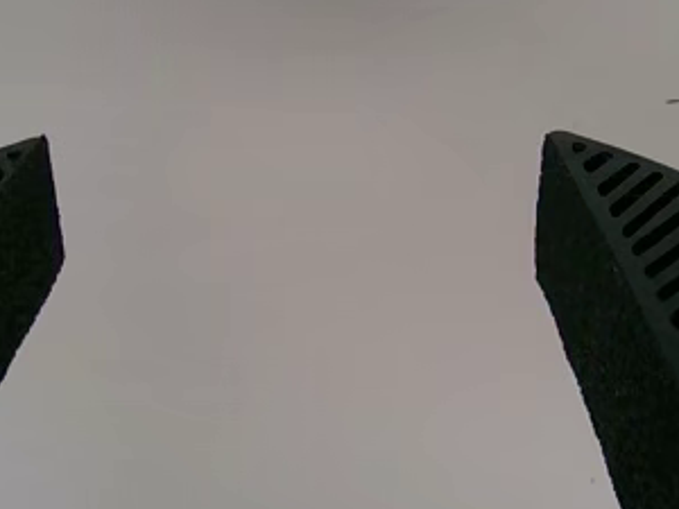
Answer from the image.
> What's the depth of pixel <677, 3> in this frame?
35.6 cm
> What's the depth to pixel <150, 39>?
32.0 cm
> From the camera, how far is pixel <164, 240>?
31.0 cm
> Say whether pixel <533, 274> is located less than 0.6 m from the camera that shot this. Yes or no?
Yes
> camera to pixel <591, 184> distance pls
11.1 cm
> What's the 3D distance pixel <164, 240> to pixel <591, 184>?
22.0 cm
